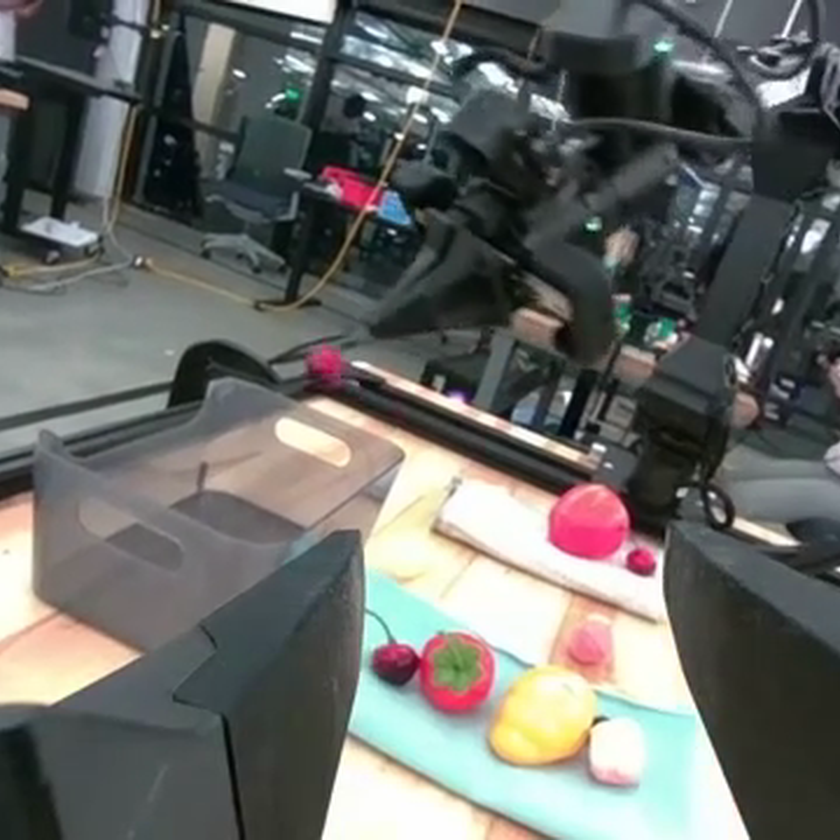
Is the red toy strawberry at (458, 668) beyond where the jaws end up after a 100 millimetres advance along their pointing direction?
Answer: Yep.
what correction lines the end effector up with the red toy strawberry at (458, 668)? horizontal and vertical
Answer: 3 millimetres left and 185 millimetres down in the gripper's own frame.
